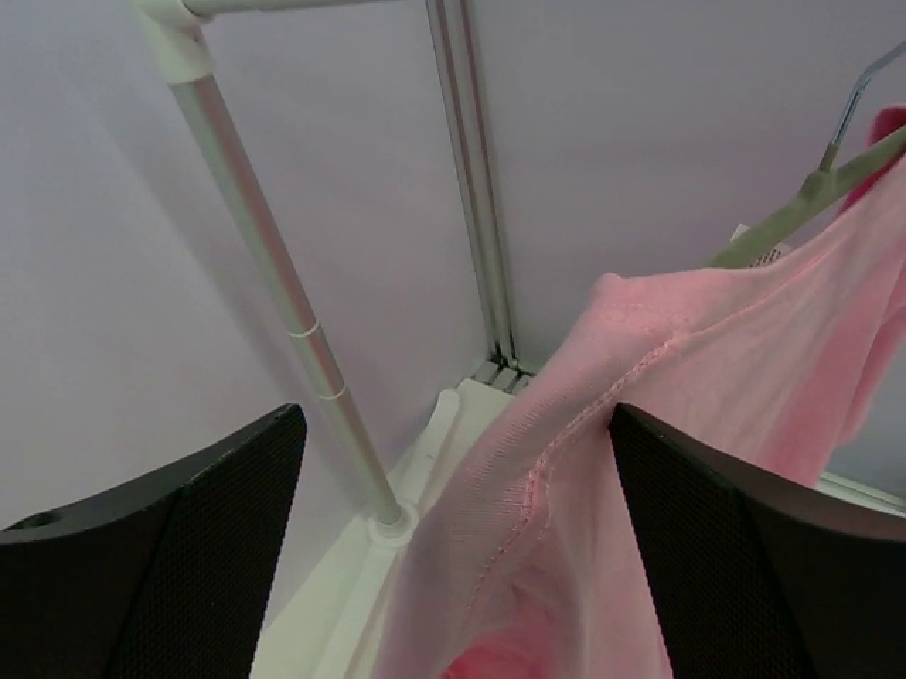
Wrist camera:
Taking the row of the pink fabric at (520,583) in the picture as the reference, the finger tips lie above it.
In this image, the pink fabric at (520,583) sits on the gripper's right.
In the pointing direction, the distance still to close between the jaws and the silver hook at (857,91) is 10.8 inches.
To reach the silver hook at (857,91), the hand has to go right.
